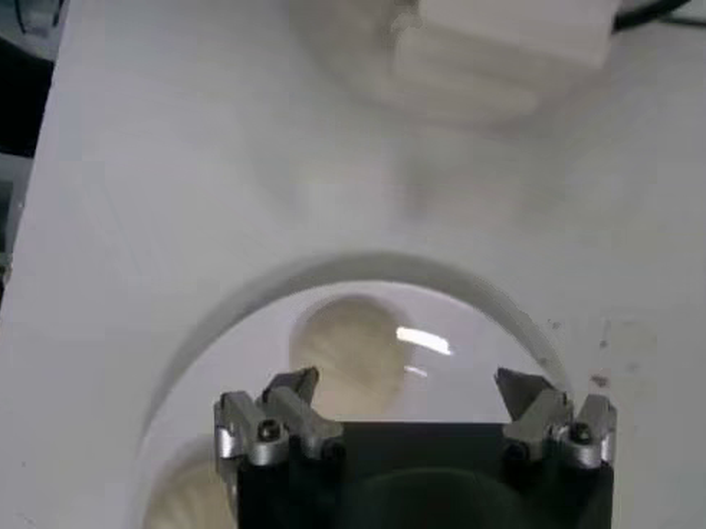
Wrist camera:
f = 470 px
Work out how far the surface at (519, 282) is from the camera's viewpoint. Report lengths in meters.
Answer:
It's about 0.369 m away.
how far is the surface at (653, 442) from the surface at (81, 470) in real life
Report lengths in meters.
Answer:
Around 0.432 m.
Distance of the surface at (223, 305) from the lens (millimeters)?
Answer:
About 351 mm.
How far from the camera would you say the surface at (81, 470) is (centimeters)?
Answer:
Roughly 33.4 cm.
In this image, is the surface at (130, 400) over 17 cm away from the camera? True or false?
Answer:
True.
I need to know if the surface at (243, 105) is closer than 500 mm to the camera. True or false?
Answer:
True.
